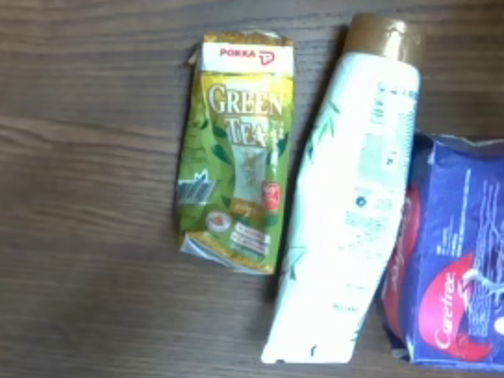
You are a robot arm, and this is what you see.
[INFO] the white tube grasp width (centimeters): 6.1
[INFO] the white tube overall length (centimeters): 20.6
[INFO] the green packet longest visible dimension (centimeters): 12.8
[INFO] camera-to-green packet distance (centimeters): 34.0
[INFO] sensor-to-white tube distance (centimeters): 35.5
